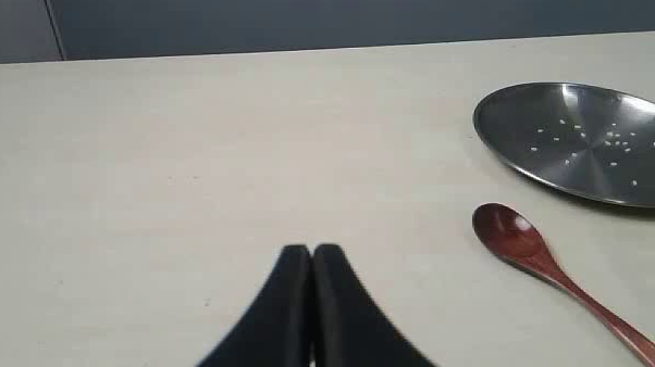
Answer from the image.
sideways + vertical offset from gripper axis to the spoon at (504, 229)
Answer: The gripper should go 0.140 metres right and 0.120 metres down.
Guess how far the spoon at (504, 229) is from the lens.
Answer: It's roughly 0.382 metres from the lens.
